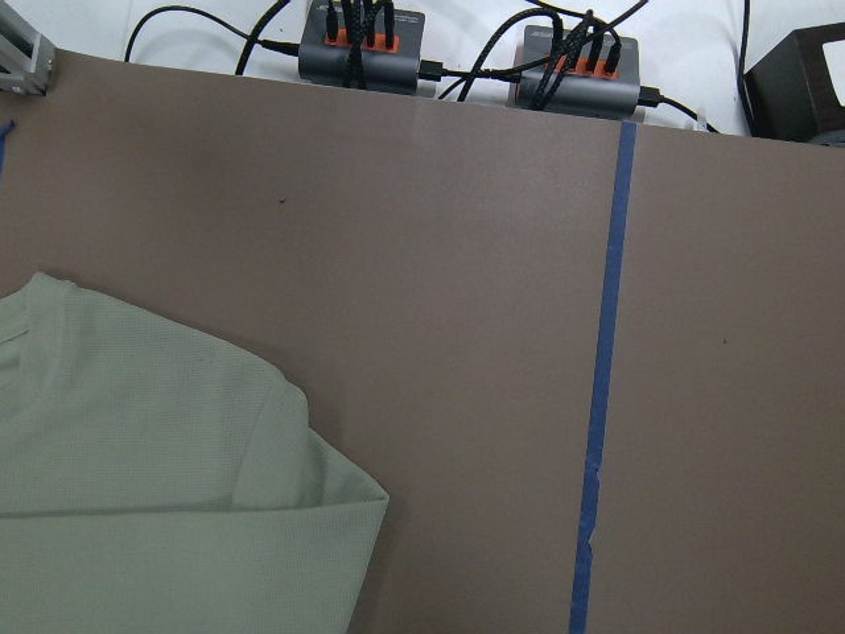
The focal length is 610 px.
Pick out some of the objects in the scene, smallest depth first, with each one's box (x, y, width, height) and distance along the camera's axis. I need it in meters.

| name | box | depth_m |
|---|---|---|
| gray metal bracket | [0, 0, 55, 95] | 0.360 |
| light green shirt | [0, 273, 387, 361] | 0.372 |
| blue tape strip | [569, 122, 67, 512] | 0.393 |
| black box | [745, 22, 100, 123] | 0.457 |

